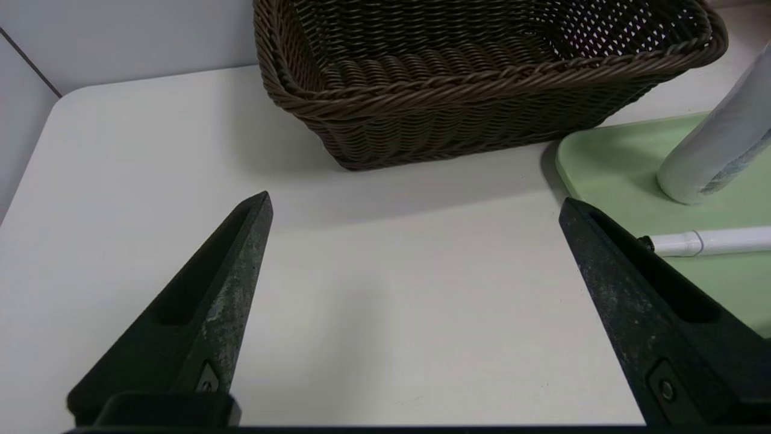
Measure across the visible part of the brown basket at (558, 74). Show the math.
Actual size ~ 25.0 cm
Edge pixels: (264, 84), (656, 84)
Size in pixels = 656 - 264 = 392 px
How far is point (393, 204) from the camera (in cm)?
29.5
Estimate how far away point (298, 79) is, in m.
0.279
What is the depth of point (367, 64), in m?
0.368
